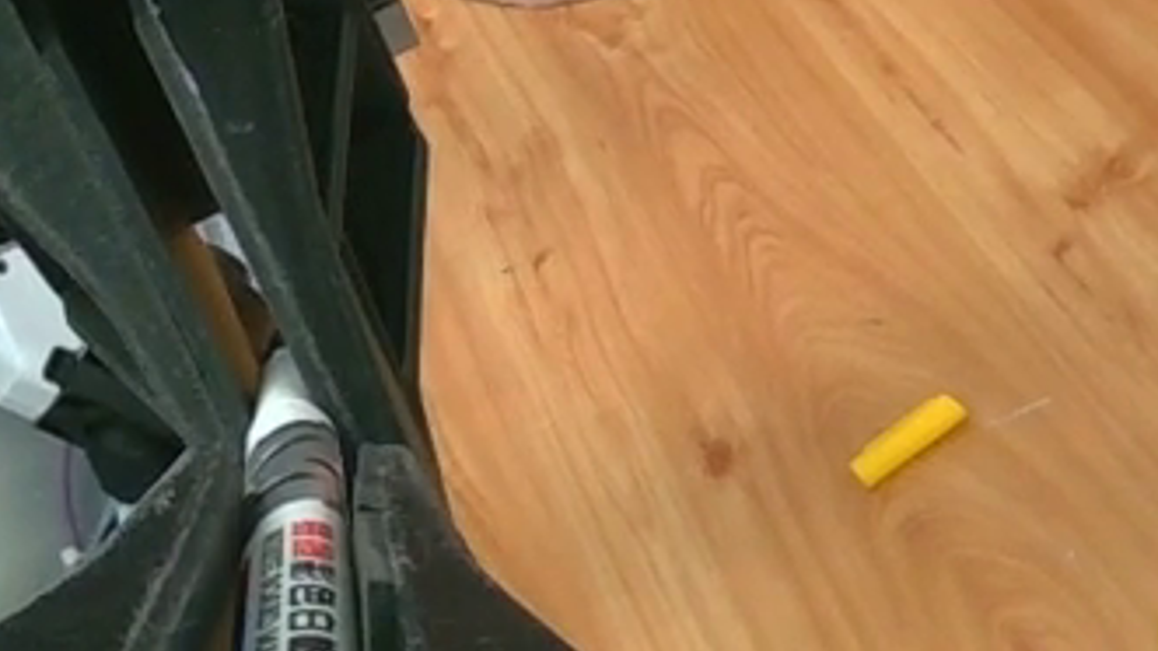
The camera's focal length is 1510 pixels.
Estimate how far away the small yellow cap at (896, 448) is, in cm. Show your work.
Physical size: about 4.2 cm
Edge pixels: (857, 477), (959, 403)
Size in the image = sqrt((959 - 857)^2 + (477 - 403)^2) = 126 px
Distance = focal length * physical size / size in the image = 1510 * 4.2 / 126 = 50.3 cm
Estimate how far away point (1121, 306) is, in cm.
50.7
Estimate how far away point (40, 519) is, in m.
0.72
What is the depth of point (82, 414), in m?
0.52
